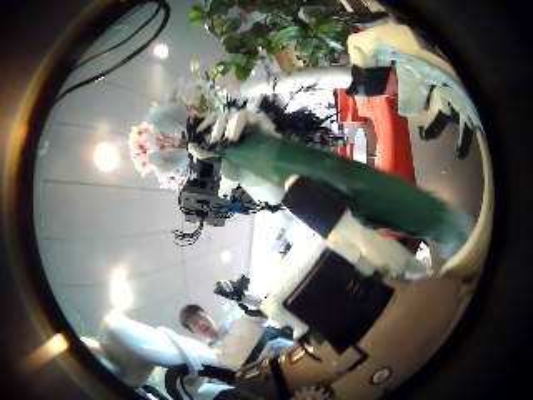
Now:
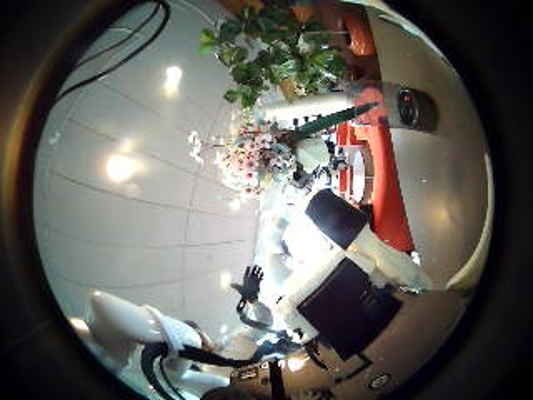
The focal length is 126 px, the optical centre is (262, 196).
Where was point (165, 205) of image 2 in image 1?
[159, 189]
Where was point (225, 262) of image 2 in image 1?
[225, 241]
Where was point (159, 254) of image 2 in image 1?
[157, 240]
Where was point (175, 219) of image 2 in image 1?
[171, 202]
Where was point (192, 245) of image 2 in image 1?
[190, 228]
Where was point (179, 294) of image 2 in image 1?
[181, 277]
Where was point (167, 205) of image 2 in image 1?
[161, 189]
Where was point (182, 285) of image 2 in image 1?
[183, 269]
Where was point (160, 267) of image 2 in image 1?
[160, 253]
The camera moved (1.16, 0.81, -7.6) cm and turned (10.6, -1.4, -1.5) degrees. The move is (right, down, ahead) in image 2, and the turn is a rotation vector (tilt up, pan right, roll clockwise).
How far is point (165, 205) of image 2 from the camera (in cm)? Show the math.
In image 1: (159, 189)
Lens distortion: too large to triangulate
Estimated depth: about 155.5 cm
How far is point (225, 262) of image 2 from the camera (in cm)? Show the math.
In image 1: (225, 241)
Lens distortion: too large to triangulate
Estimated depth: about 264.9 cm
